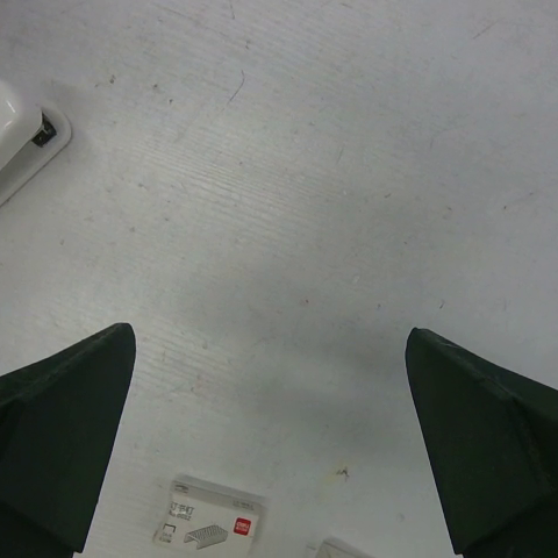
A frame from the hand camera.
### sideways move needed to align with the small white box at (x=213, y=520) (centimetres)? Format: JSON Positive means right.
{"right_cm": -3.4}

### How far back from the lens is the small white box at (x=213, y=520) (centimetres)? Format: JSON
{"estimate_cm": 25.3}

